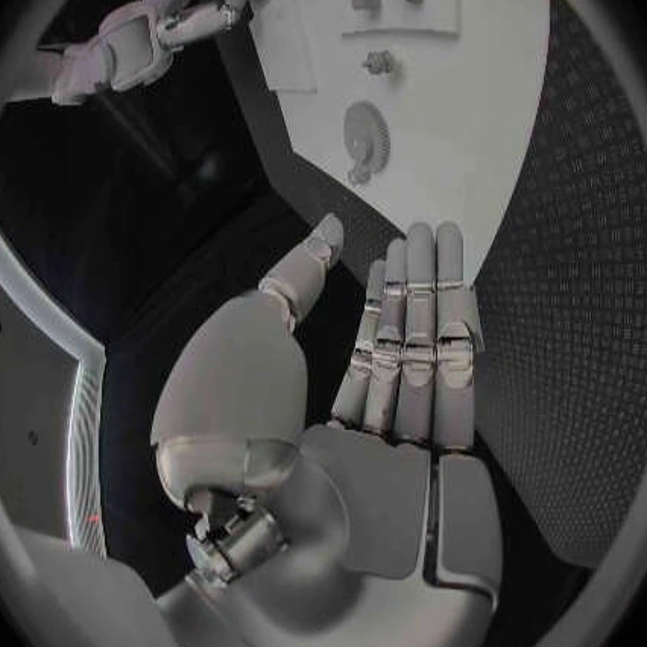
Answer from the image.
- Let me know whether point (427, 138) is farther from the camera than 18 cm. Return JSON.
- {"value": false}
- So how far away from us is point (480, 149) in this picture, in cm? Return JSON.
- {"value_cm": 8.1}
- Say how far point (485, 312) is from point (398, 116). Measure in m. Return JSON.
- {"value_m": 0.148}
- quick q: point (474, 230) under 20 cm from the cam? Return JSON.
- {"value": true}
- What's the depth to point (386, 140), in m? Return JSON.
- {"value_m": 0.134}
